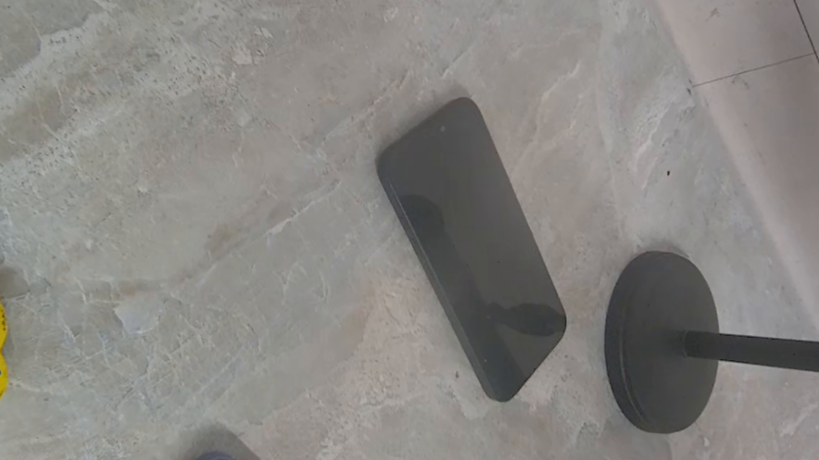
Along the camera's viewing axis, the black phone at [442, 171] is 12 inches out.
